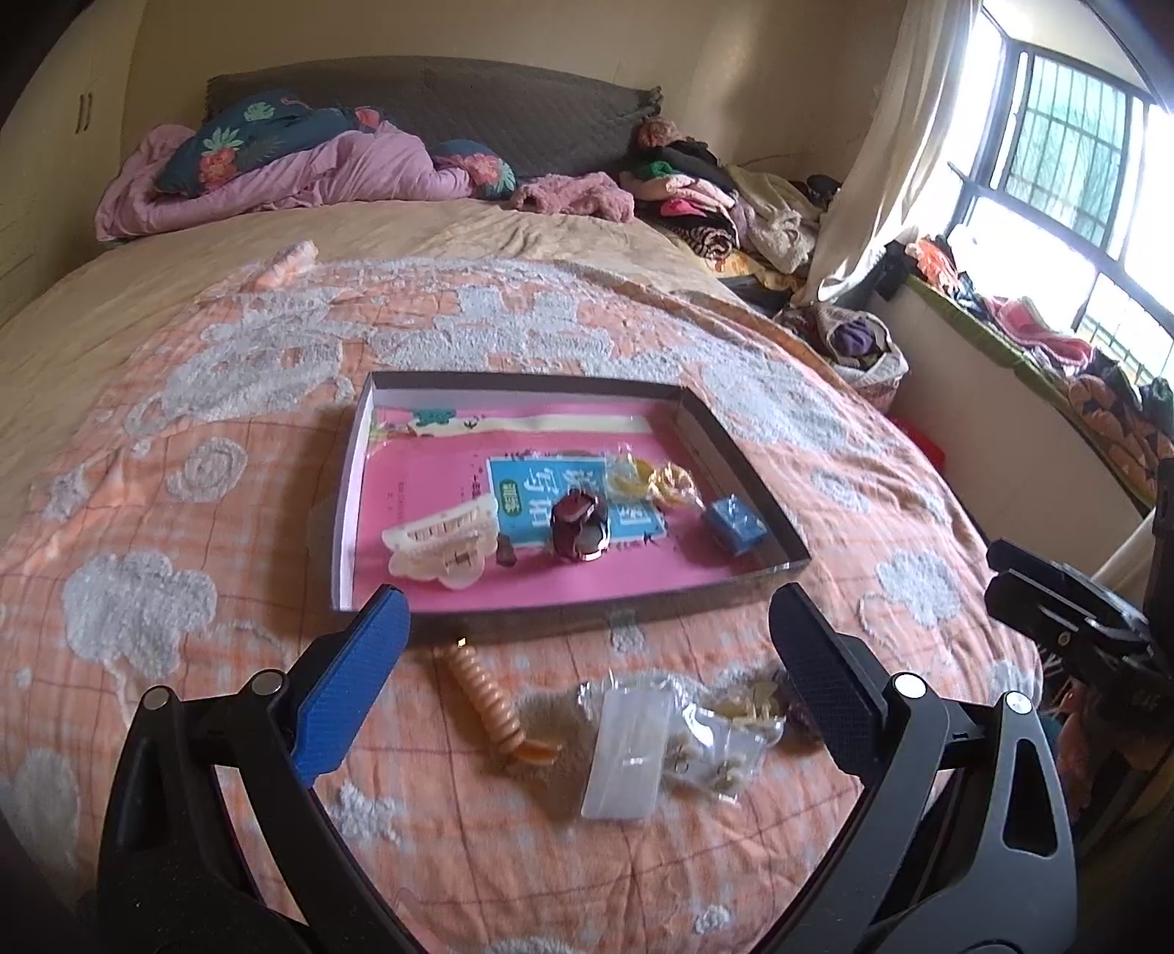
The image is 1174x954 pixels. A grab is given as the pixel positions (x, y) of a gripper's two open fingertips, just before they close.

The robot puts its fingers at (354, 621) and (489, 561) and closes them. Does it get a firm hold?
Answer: No

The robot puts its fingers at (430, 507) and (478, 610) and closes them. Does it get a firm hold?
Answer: Yes

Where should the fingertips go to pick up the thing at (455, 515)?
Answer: [[390, 585], [509, 522]]

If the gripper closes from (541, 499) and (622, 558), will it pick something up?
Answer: Yes

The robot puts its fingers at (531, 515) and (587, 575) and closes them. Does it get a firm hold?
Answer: Yes

